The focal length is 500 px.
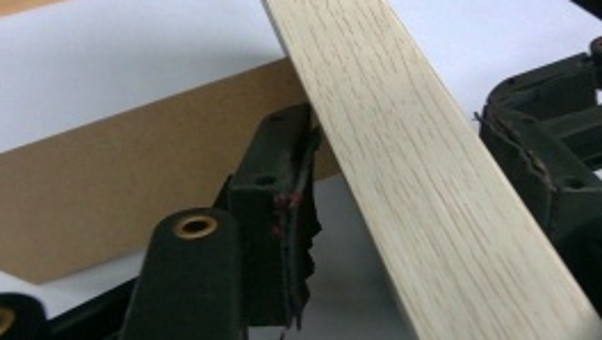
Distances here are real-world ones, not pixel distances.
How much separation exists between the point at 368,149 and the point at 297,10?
0.037 metres

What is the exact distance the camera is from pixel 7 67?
0.316 meters

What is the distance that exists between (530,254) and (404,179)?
0.81 inches

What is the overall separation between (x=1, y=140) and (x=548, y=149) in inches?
11.34

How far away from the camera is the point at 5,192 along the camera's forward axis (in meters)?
0.241

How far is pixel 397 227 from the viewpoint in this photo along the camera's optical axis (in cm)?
7.0

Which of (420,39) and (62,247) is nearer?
(62,247)

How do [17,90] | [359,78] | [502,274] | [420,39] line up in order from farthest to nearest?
[420,39] → [17,90] → [359,78] → [502,274]

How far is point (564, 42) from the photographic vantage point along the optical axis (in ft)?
1.361

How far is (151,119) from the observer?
0.772 ft

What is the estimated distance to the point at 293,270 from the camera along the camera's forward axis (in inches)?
3.17

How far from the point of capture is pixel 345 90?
0.282 feet

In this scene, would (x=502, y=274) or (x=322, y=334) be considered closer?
(x=502, y=274)

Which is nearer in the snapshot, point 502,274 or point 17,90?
point 502,274

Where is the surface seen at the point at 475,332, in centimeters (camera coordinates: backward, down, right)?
(-6.1, 2.0, 2.2)

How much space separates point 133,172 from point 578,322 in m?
0.212

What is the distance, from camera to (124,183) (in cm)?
24.0

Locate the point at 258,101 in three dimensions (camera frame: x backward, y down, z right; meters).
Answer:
(-0.230, -0.032, -0.019)

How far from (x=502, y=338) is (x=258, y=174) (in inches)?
1.69

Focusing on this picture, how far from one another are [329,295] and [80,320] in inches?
7.64

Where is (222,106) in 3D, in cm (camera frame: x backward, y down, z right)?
(-23.2, -3.0, -3.6)

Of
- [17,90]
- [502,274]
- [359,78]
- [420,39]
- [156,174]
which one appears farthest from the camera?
[420,39]

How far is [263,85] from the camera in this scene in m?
0.228
